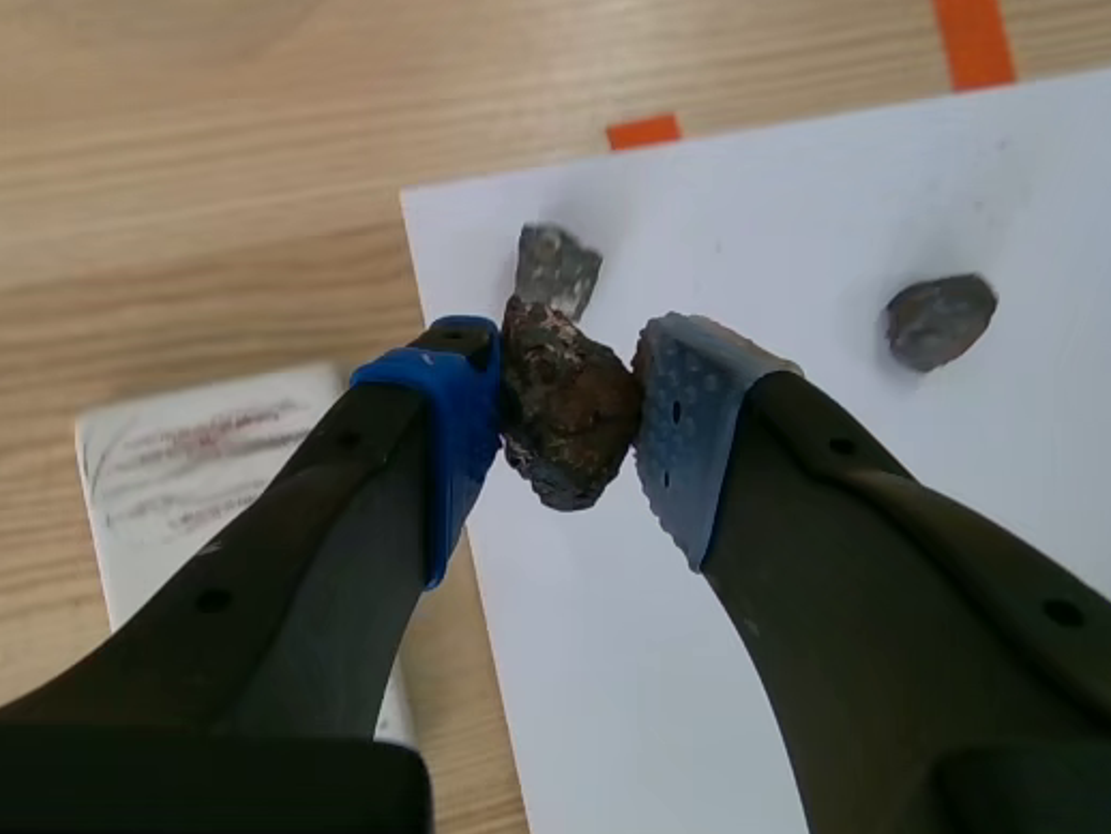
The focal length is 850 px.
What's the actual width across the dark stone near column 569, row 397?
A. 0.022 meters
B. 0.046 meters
A

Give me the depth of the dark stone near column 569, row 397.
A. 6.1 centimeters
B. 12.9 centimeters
B

